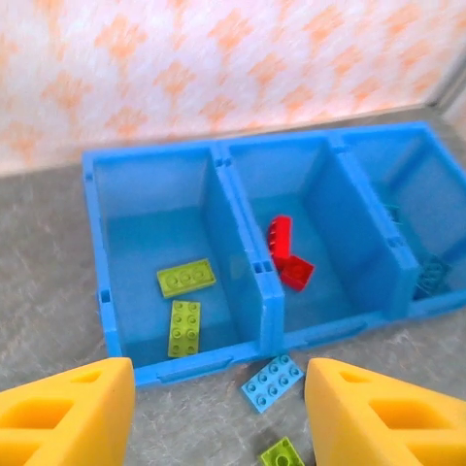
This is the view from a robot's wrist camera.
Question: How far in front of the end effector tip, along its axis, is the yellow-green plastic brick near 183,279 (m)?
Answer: roughly 0.317 meters

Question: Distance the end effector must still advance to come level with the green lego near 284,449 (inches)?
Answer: roughly 6.9 inches

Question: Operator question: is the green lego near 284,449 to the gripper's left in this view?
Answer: no

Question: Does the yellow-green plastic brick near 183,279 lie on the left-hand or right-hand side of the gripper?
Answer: left

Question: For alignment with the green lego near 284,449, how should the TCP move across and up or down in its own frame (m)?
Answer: right: 0.065 meters and down: 0.280 meters

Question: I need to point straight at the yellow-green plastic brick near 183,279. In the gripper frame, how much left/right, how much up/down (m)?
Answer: left: 0.043 meters and down: 0.175 meters

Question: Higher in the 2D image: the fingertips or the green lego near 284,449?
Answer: the fingertips

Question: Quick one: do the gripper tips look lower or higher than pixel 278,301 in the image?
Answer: lower

